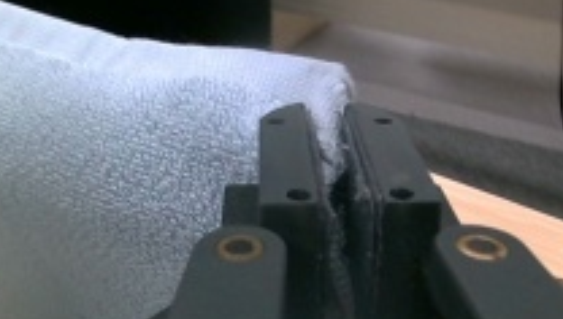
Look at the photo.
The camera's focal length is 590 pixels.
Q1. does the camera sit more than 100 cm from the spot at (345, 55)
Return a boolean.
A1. true

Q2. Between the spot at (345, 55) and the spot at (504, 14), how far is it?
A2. 70.6 cm

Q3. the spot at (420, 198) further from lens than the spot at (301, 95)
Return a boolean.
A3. false

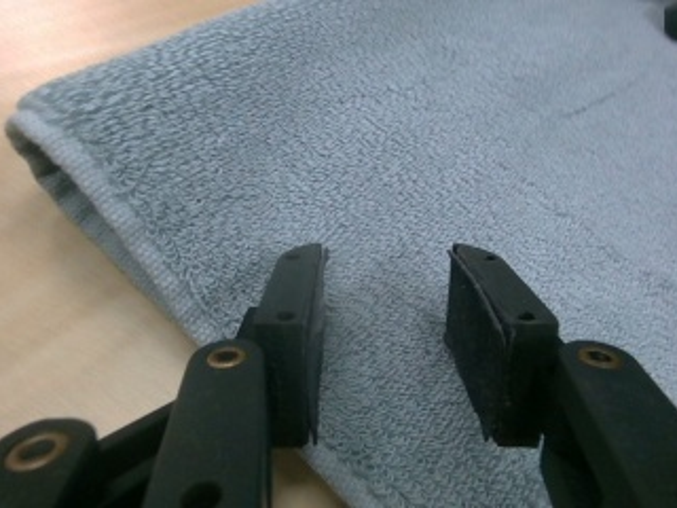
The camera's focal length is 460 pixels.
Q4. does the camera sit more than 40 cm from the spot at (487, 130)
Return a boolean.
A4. false

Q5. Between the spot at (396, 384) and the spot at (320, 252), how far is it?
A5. 3.3 cm

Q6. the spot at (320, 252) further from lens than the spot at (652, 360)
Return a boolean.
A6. false

